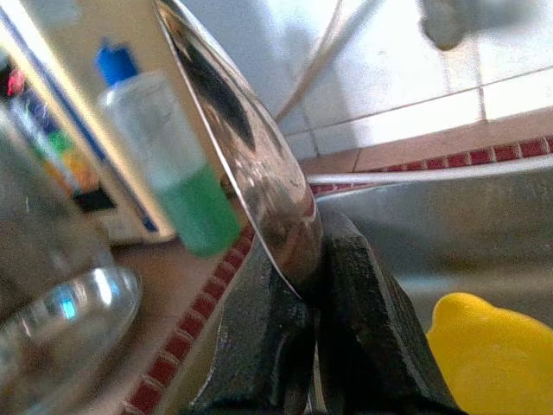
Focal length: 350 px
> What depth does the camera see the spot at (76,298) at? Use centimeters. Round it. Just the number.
33
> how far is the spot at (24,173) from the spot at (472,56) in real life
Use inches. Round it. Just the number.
18
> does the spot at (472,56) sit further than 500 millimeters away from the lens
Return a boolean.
False
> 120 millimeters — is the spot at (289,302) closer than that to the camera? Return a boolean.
True
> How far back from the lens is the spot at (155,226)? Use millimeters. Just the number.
361
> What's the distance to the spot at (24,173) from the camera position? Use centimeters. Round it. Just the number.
34
